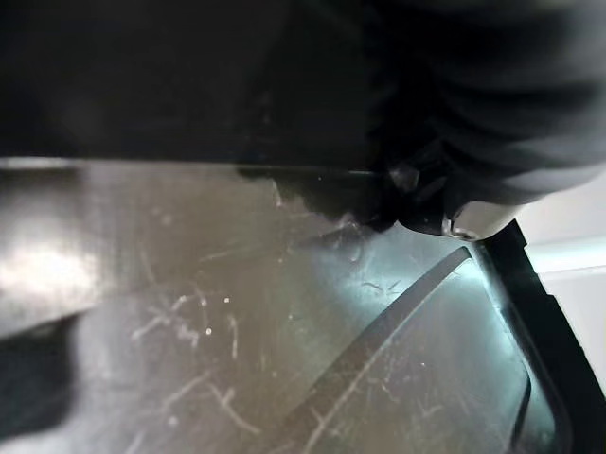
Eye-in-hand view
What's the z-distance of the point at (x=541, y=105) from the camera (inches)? Around 2.4 inches.
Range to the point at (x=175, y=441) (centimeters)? Around 6.1 centimeters.
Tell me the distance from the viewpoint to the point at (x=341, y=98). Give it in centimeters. Around 10.5 centimeters.
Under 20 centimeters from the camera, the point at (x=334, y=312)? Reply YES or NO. YES.
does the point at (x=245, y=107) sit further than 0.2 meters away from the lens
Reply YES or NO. NO.
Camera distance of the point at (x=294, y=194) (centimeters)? Around 10.4 centimeters.
